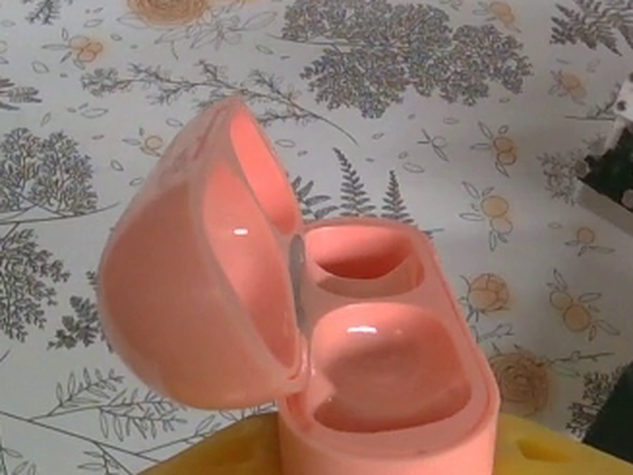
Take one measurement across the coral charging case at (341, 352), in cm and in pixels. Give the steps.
True span ≈ 4.2 cm
Endpoints: (138, 195), (490, 468)
Apparent span = √((490 - 138)² + (468 - 195)²) = 445 px
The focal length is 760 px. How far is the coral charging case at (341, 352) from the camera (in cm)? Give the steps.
Depth = focal length · true span / apparent span = 760 · 4.2 / 445 = 7.2 cm
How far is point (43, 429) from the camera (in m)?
0.27
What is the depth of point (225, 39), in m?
0.38
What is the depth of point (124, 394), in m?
0.28
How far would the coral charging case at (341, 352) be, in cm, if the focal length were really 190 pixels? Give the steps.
Depth = focal length · true span / apparent span = 190 · 4.2 / 445 = 1.8 cm
